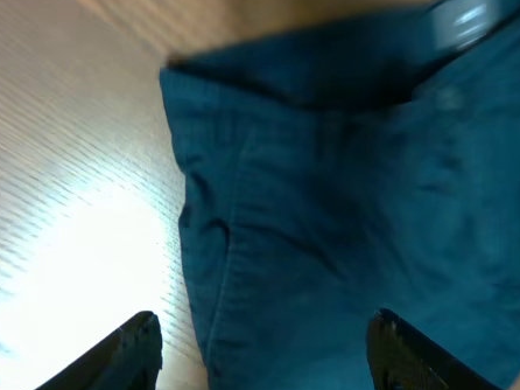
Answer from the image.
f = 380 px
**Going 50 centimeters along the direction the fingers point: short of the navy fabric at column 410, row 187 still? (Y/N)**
N.

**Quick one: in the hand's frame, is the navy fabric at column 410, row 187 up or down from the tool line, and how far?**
Down: 5.3 centimeters.

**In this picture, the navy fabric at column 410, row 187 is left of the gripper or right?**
right

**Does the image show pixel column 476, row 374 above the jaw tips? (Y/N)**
N.

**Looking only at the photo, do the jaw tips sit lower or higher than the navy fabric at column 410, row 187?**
Lower.

